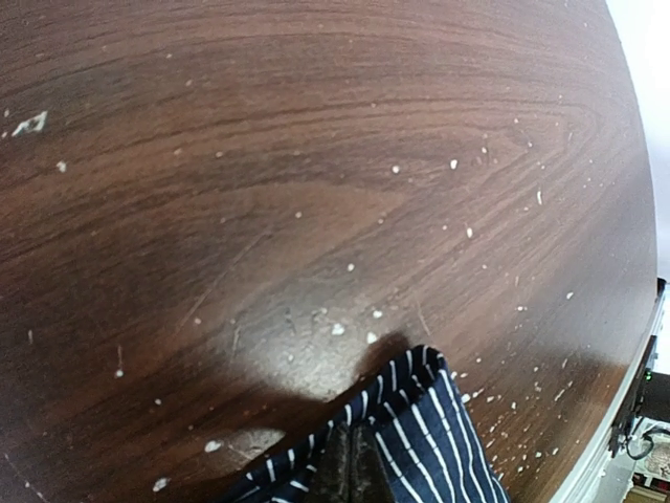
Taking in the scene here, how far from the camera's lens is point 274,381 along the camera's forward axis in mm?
87

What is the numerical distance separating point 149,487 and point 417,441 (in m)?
0.084

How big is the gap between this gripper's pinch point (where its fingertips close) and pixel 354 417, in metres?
0.008

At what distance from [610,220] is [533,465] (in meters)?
0.193

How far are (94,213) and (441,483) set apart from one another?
0.474 ft

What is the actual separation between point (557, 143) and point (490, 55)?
7.0 centimetres

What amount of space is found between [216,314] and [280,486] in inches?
2.08

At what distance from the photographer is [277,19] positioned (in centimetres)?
8.2

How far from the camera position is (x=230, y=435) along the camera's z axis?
0.081 meters

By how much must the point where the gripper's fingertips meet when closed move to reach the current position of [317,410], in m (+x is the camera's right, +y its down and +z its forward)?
(-0.009, -0.010, 0.001)

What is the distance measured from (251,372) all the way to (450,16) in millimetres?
151

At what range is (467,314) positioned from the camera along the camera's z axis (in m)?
0.126

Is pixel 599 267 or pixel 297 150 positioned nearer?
pixel 297 150

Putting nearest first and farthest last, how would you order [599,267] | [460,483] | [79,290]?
1. [79,290]
2. [460,483]
3. [599,267]

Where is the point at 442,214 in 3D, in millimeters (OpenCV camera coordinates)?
(33, -16, 116)

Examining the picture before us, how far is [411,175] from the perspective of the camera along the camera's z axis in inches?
4.27

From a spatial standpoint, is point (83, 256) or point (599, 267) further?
point (599, 267)

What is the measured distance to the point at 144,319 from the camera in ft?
0.229

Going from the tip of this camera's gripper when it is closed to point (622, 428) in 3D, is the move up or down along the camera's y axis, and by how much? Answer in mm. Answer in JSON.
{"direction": "down", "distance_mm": 148}

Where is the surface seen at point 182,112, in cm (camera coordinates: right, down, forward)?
(-3.8, -3.5, 7.2)

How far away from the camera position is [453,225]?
0.393 feet

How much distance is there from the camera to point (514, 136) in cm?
14.1

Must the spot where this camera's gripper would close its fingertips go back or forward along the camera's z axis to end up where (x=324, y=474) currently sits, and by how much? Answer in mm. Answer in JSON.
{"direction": "back", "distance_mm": 25}

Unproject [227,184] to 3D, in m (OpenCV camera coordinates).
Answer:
(-0.028, -0.018, 0.079)

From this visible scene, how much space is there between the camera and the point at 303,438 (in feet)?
0.302

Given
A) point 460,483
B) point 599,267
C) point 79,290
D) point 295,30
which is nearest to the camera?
point 79,290

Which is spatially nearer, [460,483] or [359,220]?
[359,220]
